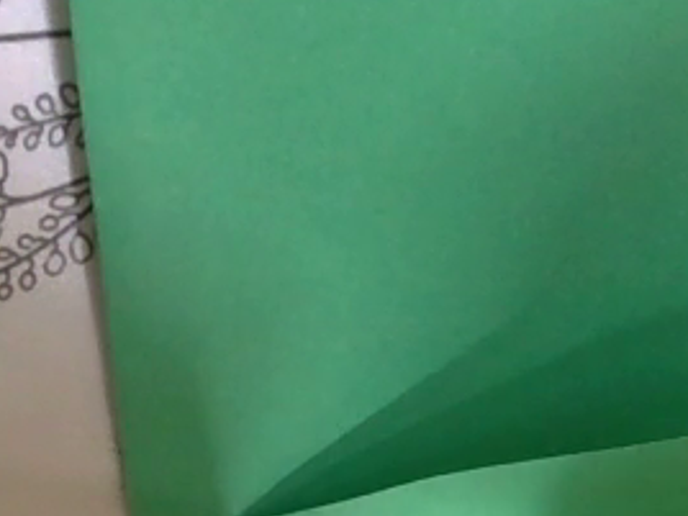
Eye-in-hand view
The surface at (x=666, y=163) is how far from the camera? Roughly is fine.
About 11 cm.
The surface at (x=465, y=512) is how far from the camera? Roughly is fine.
About 11 cm.
The surface at (x=342, y=337) is how far from the camera? Roughly is fine.
About 9 cm.
